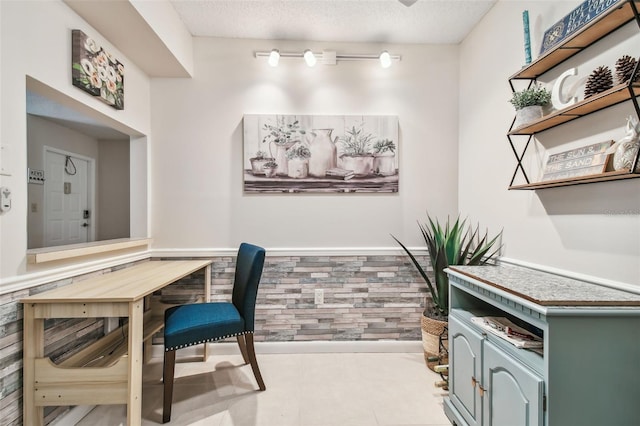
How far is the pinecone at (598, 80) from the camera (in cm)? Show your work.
Edge pixels: (607, 66), (584, 98)
Real span: about 16.3 cm
Span in the image = sqrt((607 - 584)^2 + (98 - 66)^2) = 39 px
Focal length: about 290 px
Depth = focal length * real span / span in the image = 290 * 16.3 / 39 = 121.2 cm
